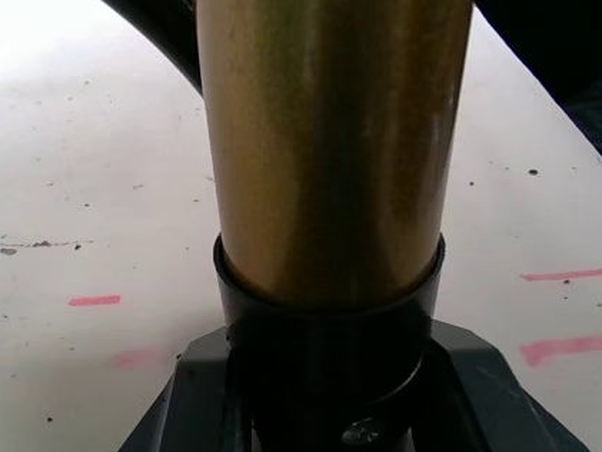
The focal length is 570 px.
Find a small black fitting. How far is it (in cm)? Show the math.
Pixel: (325, 375)
Opposite edges: (231, 367), (418, 368)
Size in pixels = √((418 − 231)² + (368 − 367)²) = 187 px
Physical size ≈ 2.5 cm
Distance = focal length × physical size / size in pixels = 570 × 2.5 / 187 = 7.6 cm
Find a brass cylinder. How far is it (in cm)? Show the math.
Pixel: (313, 239)
Opposite edges: (208, 123), (452, 123)
Size in pixels = 452 − 208 = 244 px
Physical size ≈ 2.6 cm
Distance = focal length × physical size / size in pixels = 570 × 2.6 / 244 = 6.1 cm
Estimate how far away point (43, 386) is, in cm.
10.9
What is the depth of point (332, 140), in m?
0.056
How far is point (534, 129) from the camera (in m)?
0.176
